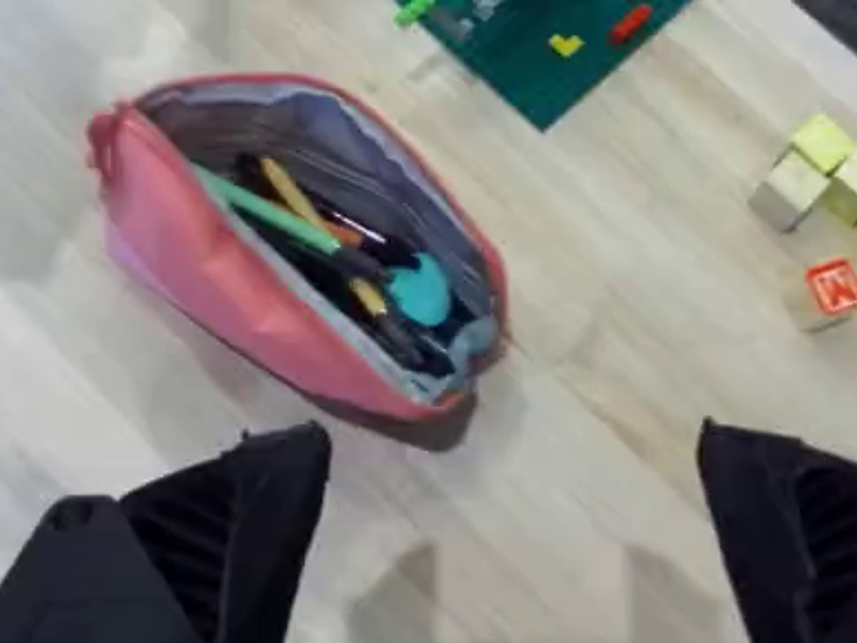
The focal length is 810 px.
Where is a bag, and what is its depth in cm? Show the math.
Position in the image: (230, 272)
Edges: (223, 340), (381, 119)
Span in the image = √((381 - 223)² + (340 - 119)²) = 272 px
Physical span ≈ 13.4 cm
Depth = focal length · physical span / span in the image = 810 · 13.4 / 272 = 39.9 cm
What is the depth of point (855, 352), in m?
0.486
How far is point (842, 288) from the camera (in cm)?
46.3
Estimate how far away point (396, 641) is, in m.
0.417
